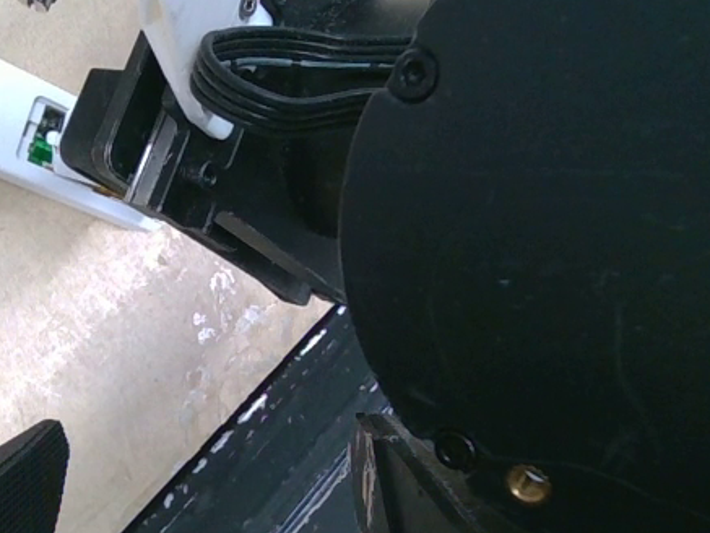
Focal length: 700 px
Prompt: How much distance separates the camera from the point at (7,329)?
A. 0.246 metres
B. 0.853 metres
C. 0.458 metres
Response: A

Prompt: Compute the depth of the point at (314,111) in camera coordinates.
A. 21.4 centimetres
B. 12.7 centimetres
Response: B

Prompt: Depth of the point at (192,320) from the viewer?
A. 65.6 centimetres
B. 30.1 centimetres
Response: B

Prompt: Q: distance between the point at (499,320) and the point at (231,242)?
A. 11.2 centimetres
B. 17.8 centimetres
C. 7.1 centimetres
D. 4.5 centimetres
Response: A

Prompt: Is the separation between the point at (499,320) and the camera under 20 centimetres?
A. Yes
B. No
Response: A

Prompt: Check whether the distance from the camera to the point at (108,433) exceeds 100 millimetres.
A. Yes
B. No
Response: A

